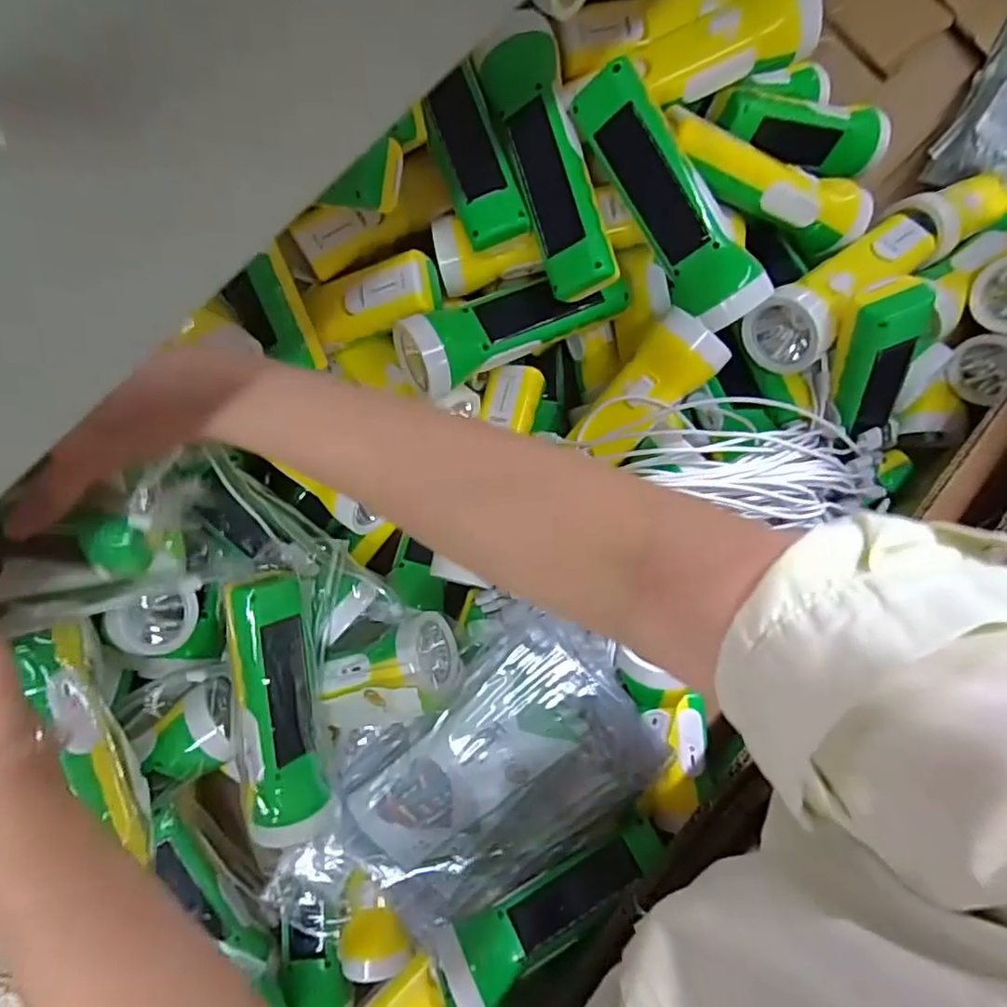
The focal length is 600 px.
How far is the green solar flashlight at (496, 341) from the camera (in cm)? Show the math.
Opposite edges: (401, 368), (626, 284)
Real size ~ 16.8 cm
Apparent size = sqrt((626 - 401)**2 + (368 - 284)**2) = 240 px
Distance from the camera = focal length * real size / apparent size = 600 * 16.8 / 240 = 42.0 cm
